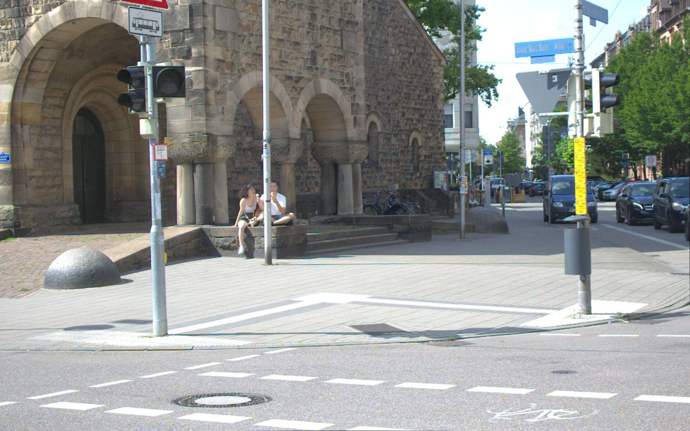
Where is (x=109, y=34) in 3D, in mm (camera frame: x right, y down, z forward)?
(-5519, -4157, 29117)

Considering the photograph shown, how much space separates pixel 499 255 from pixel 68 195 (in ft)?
35.0

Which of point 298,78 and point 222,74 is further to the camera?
point 298,78

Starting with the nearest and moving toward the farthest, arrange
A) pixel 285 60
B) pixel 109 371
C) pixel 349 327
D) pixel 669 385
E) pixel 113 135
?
pixel 669 385
pixel 109 371
pixel 349 327
pixel 285 60
pixel 113 135

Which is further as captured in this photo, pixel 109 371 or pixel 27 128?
pixel 27 128

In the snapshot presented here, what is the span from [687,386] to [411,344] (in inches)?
164

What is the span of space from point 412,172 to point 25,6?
2345cm

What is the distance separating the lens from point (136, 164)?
3224cm

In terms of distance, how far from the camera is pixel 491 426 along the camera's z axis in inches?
328

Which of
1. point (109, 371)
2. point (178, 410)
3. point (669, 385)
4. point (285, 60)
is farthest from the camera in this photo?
point (285, 60)

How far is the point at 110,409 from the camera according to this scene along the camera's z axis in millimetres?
9184

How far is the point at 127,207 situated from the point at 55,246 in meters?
6.55

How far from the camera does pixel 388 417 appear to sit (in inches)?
347

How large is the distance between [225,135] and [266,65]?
2.22 meters

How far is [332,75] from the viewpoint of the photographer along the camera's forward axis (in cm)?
2922

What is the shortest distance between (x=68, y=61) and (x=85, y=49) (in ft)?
1.90

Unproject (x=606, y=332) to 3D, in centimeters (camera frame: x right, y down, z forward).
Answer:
(308, 141, 1441)

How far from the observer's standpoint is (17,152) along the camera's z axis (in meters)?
28.0

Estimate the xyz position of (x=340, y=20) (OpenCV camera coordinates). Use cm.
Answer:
(-6, -457, 2973)

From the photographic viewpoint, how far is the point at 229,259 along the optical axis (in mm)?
23765

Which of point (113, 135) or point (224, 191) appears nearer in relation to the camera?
point (224, 191)

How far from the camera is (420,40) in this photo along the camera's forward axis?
170 feet

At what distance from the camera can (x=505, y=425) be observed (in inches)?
328
